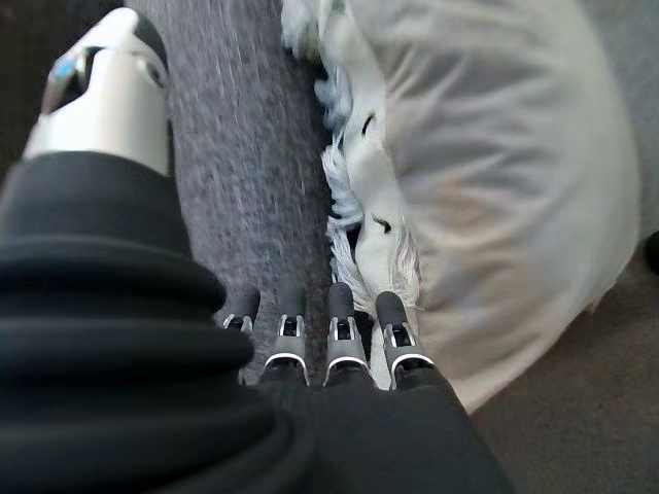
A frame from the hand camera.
The straight-line distance between the cushion at pixel (x=495, y=185) and the spot at pixel (x=270, y=288) is 6 inches.
Between the spot at pixel (x=443, y=185) and the spot at pixel (x=300, y=188), the one that lies farther from the camera is the spot at pixel (x=300, y=188).
Relative to the camera, the cushion at pixel (x=495, y=185) sits at a depth of 7 inches.
